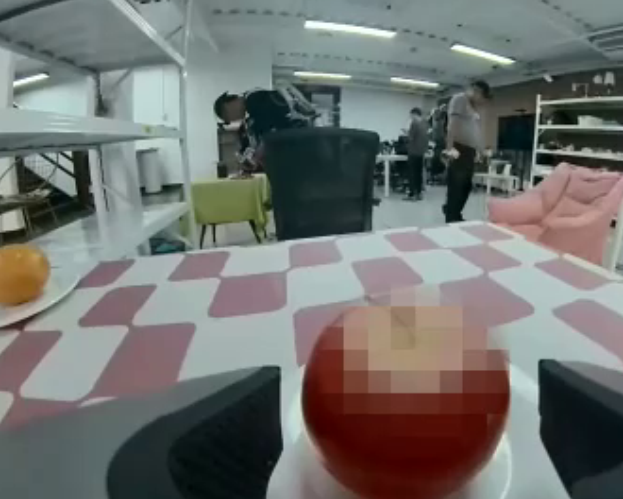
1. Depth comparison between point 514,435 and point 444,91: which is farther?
point 444,91
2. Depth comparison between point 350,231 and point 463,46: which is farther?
point 463,46
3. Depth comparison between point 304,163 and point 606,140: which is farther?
point 606,140
